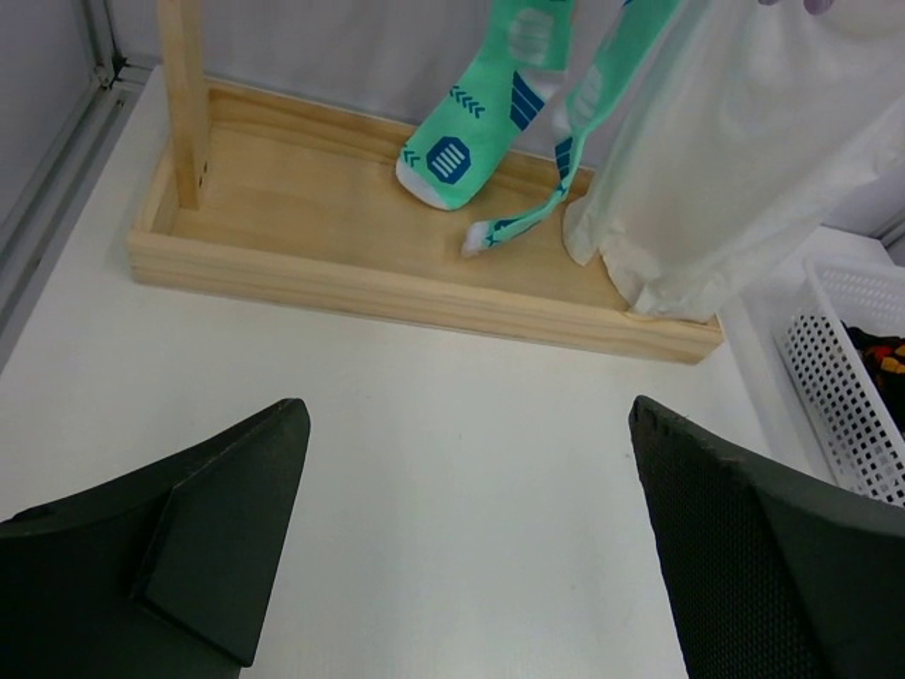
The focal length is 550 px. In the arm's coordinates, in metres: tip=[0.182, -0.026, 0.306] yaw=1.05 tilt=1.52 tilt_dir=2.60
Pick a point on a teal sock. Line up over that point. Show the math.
Teal sock: pixel (566, 163)
Spot straight below the gripper: (339, 615)
Gap right in the picture ~ 0.138 m
Gap up in the picture ~ 0.351 m
Picture right, in the arm's axes = (cos(yaw), sin(yaw)) = (cos(1.05), sin(1.05)) = (0.498, 0.867)
Picture up, in the arm's axes = (-sin(yaw), cos(yaw)) = (-0.867, 0.498)
Move = gap right * picture right + gap up * picture up = 0.138 * (0.498, 0.867) + 0.351 * (-0.867, 0.498) = (-0.236, 0.294) m
Goal = tip + move = (0.182, -0.026) + (-0.236, 0.294) = (-0.054, 0.268) m
Length of the move = sqrt((-0.236)**2 + 0.294**2) = 0.377 m
Lined up before the move (within 0.02 m)? 0.377 >= 0.02, so no
